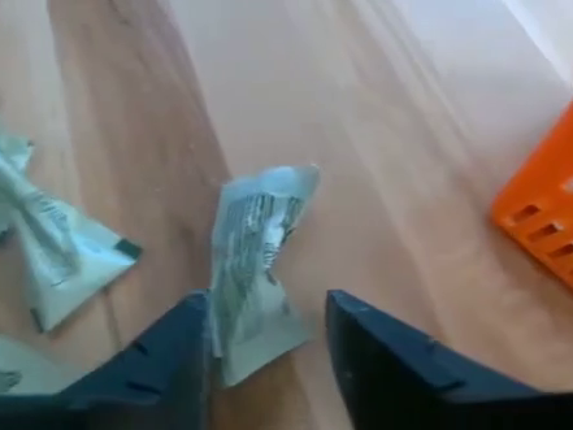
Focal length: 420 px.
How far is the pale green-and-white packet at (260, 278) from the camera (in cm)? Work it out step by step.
Actual size ≈ 5.1 cm
Endpoints: (255, 371), (267, 170)
Apparent size = √((267 - 255)² + (371 - 170)²) = 201 px
Distance = focal length · actual size / apparent size = 420 · 5.1 / 201 = 10.7 cm
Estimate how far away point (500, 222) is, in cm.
12.7
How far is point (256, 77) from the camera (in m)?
0.148
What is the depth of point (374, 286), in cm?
12.0
